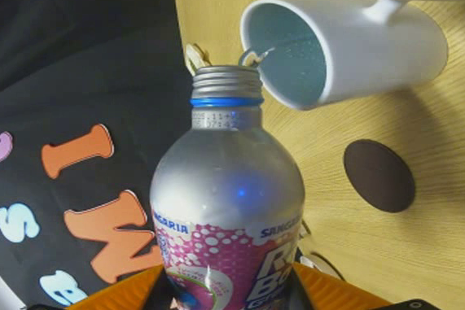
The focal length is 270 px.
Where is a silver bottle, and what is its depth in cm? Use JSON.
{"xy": [229, 194], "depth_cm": 8.5}
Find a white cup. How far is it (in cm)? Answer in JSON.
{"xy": [359, 46], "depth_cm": 7.9}
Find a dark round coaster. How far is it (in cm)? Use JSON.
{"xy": [380, 178], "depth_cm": 18.2}
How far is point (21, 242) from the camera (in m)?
0.63
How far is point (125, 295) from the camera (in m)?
0.10
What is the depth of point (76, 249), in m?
0.65
